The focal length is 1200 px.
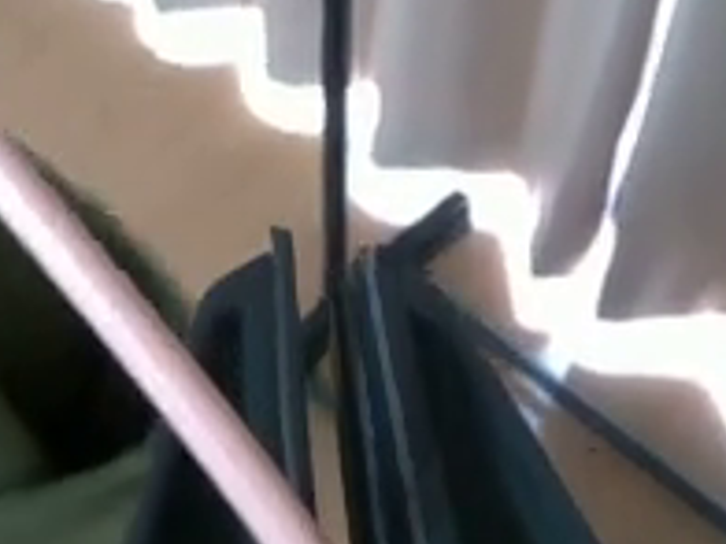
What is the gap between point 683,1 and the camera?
2.853 feet

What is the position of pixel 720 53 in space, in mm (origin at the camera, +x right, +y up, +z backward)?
(250, 152, -892)

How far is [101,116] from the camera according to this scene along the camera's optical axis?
1379 millimetres

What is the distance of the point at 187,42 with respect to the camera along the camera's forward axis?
55.73 inches

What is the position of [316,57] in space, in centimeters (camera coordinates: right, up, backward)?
(-4.9, 22.0, -126.8)

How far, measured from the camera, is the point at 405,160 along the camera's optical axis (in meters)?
1.28

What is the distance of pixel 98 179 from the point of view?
1342 millimetres

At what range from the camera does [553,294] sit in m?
1.20

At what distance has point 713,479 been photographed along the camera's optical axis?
3.633 feet

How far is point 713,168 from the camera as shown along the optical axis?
982 millimetres

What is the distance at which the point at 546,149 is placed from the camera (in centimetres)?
111.2

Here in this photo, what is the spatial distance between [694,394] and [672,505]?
0.11 metres

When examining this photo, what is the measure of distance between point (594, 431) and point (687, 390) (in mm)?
97

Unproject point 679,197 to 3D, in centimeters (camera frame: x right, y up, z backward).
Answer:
(25.6, 5.8, -102.2)
